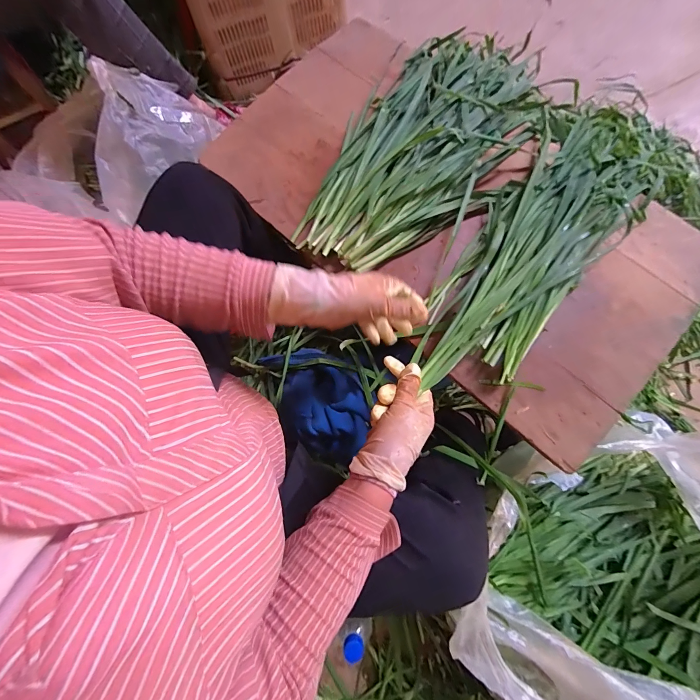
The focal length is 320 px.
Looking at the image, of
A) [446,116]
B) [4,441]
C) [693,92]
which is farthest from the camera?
[693,92]

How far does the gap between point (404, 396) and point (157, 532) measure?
0.832 feet

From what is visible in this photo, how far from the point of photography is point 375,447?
334 millimetres

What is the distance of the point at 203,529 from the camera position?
7.56 inches

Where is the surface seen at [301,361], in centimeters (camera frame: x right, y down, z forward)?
(-8.6, 2.1, 57.2)

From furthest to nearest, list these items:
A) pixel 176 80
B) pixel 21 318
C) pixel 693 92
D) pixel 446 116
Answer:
pixel 693 92 > pixel 176 80 > pixel 446 116 > pixel 21 318

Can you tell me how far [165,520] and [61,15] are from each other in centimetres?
98.1

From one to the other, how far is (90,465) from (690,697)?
0.768m

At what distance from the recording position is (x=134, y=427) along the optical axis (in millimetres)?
182

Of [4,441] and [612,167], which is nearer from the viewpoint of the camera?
[4,441]

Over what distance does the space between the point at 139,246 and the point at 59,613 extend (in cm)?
26.7

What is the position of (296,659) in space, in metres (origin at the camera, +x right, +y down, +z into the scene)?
(-0.044, 0.254, 0.264)

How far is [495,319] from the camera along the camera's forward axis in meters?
0.433

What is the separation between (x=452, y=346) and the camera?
40.1 cm

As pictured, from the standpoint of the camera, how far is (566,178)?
49.1 cm

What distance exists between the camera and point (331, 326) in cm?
35.1

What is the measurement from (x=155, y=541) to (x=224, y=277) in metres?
0.220

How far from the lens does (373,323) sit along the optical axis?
420 millimetres

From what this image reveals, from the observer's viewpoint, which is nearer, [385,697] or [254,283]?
[254,283]

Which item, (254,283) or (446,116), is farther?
(446,116)

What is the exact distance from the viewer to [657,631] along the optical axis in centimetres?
50.6

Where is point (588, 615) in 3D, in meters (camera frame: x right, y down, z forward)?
(0.399, 0.445, 0.541)

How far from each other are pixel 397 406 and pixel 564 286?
1.030ft
